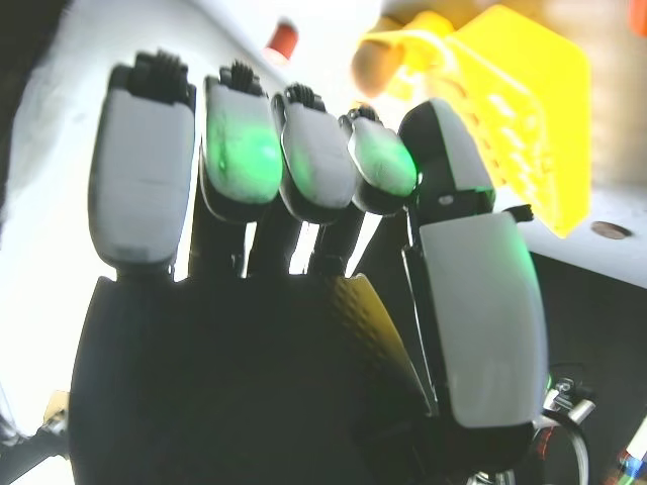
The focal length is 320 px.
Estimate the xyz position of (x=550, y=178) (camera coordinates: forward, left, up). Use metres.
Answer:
(0.281, -0.202, 0.066)

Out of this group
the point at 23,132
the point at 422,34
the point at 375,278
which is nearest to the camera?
the point at 422,34

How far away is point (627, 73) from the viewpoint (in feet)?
0.688

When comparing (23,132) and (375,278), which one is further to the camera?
(375,278)

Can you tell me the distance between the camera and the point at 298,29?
0.341 m

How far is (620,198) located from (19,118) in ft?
2.256

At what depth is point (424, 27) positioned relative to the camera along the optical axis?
9.17 inches

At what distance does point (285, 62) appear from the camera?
0.354 meters

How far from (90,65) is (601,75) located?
0.503 metres

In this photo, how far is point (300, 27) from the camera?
1.106 feet

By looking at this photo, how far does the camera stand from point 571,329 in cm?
67.8

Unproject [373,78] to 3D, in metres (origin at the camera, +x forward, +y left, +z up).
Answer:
(0.265, -0.039, 0.146)

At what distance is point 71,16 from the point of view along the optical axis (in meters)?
0.335

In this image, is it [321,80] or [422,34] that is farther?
[321,80]

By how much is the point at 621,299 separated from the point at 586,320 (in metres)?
0.077

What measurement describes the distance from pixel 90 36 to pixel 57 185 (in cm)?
17.7

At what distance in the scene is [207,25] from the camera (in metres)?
0.414

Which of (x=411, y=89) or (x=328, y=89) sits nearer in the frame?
(x=411, y=89)

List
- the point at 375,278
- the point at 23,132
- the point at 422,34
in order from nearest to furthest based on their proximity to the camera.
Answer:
the point at 422,34, the point at 23,132, the point at 375,278

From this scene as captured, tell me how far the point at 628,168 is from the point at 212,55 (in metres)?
0.506

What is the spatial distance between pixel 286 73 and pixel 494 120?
32.1 centimetres

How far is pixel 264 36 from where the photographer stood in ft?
1.271

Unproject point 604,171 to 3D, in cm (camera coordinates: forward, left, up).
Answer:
(32.6, -29.4, 8.5)
